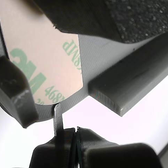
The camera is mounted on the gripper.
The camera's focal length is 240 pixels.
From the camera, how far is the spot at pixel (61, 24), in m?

0.067 metres

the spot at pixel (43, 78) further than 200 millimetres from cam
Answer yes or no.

no

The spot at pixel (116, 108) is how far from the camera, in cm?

11.0 centimetres

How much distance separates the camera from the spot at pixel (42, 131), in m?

0.196 metres

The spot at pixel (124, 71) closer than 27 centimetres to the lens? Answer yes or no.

yes

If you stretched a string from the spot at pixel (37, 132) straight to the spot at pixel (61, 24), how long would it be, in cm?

14.2 centimetres

